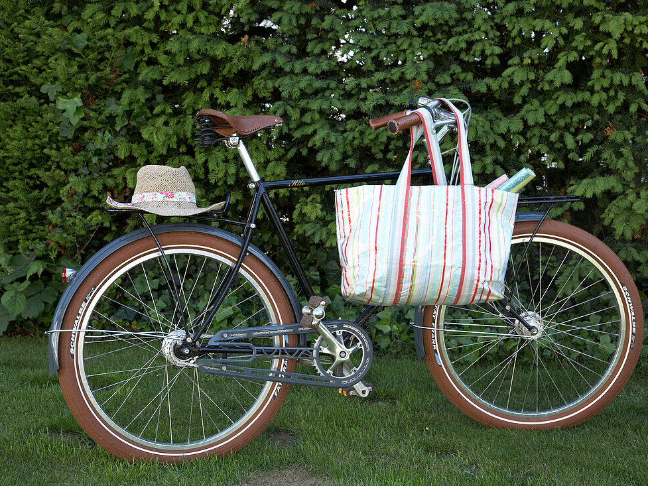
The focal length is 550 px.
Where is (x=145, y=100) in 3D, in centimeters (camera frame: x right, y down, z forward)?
(-114, -92, 355)

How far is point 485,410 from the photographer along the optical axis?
2.37 m

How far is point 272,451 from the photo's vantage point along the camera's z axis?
85.8 inches

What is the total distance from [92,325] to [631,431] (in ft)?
10.5

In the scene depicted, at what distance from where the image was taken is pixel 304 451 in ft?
7.13

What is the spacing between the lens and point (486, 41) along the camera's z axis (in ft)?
9.83

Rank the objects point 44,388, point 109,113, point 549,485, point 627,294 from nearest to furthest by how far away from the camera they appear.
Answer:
point 549,485 → point 627,294 → point 44,388 → point 109,113

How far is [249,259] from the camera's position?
85.5 inches

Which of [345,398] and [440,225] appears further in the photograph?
[345,398]

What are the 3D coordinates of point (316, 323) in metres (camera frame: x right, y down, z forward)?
(-0.03, 0.31, 2.14)

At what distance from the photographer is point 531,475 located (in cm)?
197

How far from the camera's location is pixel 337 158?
3.21 m

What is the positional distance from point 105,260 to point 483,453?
5.30 ft

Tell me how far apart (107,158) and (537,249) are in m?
2.74

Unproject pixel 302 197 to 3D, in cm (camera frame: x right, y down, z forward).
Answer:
(-13, -28, 339)

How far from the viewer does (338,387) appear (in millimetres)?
2167

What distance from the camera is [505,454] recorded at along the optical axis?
2.12 m

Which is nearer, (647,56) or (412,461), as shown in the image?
(412,461)

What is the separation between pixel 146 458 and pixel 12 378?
1.36 m

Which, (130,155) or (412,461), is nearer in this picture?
(412,461)

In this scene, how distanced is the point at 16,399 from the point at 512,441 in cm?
231

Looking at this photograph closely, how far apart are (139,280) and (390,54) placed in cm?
215

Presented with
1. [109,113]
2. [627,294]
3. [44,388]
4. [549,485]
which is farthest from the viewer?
[109,113]
